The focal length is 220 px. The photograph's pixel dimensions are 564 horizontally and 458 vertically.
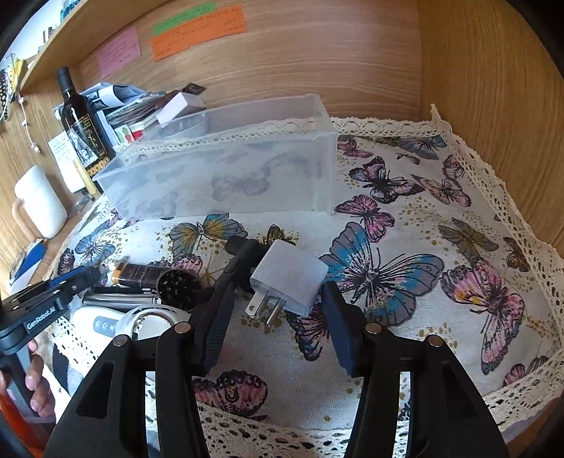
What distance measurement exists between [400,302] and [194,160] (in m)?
0.18

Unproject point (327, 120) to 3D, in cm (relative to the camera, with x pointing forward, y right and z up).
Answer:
(15.5, 4.1, 9.1)

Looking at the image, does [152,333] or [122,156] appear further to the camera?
[122,156]

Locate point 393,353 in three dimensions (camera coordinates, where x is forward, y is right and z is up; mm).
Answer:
(59, 41, -41)

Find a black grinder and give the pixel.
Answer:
(174,287)

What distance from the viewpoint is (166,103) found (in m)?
0.31

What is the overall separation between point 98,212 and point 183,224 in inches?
8.36

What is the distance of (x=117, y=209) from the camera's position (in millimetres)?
214

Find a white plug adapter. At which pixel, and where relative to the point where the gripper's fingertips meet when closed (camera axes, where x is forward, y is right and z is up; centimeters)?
(289, 277), offset (-1.5, 0.6, 1.3)

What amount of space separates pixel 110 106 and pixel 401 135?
1.740 ft

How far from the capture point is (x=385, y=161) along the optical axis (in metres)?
0.23

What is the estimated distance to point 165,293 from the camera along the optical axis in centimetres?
12.7

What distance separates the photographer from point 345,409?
78mm

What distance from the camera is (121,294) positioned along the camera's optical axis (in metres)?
0.14

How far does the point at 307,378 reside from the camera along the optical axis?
9.8 centimetres

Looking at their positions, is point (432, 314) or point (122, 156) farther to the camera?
point (122, 156)

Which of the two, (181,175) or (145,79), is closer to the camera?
(181,175)

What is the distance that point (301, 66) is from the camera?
0.30 meters

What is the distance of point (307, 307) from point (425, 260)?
3.51 inches
